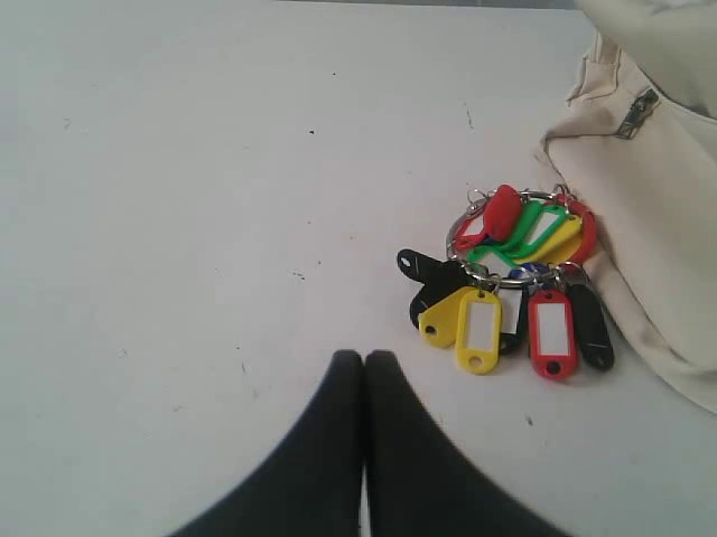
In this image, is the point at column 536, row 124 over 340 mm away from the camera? yes
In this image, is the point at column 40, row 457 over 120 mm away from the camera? yes
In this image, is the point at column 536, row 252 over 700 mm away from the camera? no
